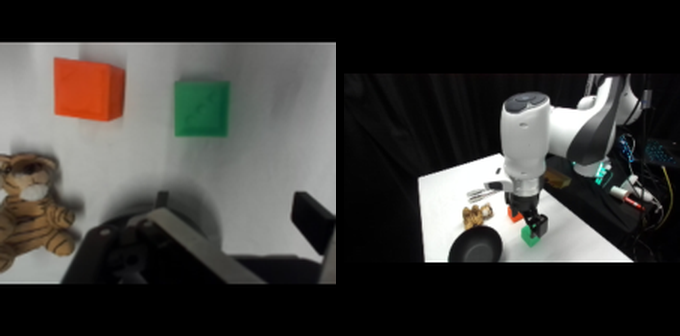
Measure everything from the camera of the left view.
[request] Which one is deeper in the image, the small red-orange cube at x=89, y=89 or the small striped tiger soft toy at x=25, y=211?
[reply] small striped tiger soft toy
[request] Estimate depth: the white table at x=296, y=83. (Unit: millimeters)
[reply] 251
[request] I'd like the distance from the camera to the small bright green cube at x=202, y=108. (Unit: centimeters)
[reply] 21.9
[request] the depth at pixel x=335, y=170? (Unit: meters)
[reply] 0.271
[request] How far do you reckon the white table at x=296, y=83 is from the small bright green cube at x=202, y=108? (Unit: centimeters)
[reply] 12.2
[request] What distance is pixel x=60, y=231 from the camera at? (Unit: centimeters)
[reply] 31.4
